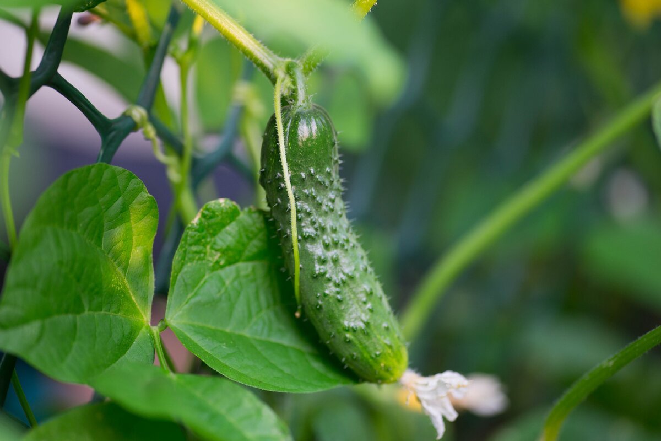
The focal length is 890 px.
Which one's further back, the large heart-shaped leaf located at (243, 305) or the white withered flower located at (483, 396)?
white withered flower
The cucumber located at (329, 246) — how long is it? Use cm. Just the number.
8.9
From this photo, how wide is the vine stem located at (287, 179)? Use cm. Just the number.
0.2
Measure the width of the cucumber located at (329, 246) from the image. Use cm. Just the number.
2.3
